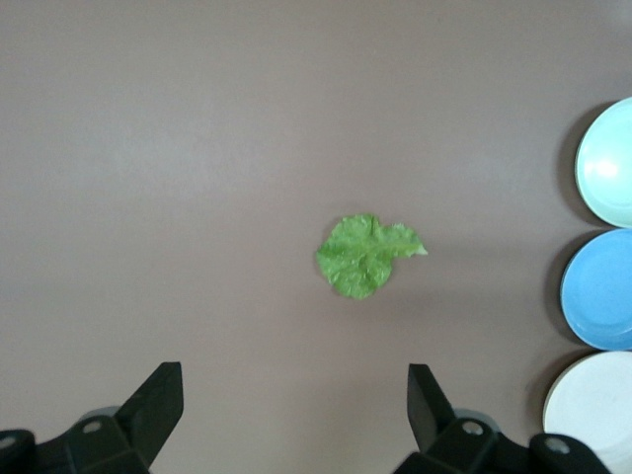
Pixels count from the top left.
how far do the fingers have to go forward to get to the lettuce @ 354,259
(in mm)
Approx. 428 mm
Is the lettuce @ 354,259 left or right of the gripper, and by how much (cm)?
Right: 6.3 cm
